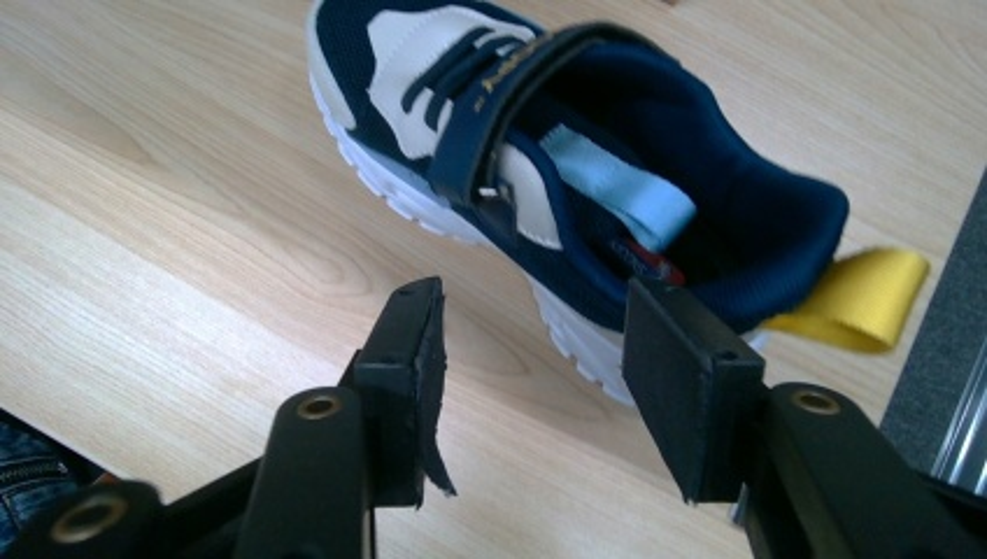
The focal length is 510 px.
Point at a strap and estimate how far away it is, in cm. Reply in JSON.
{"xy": [850, 315], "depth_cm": 10.9}
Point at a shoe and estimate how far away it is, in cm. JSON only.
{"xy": [618, 178], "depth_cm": 16.7}
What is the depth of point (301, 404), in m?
0.069
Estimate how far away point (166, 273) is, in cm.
22.2
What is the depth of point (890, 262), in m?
0.109
